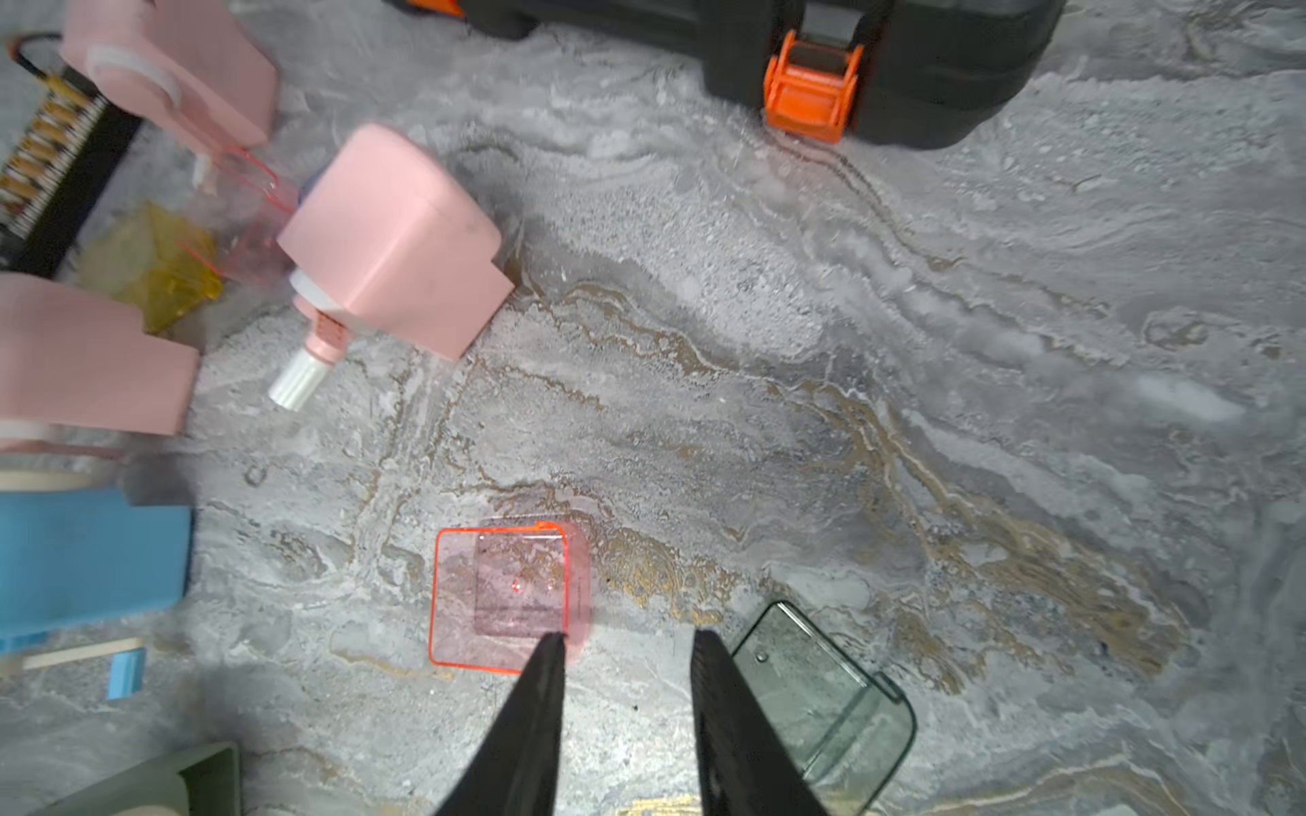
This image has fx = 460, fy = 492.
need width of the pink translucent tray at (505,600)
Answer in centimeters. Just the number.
8.0
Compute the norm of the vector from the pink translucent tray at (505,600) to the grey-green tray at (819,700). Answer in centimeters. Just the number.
14.0
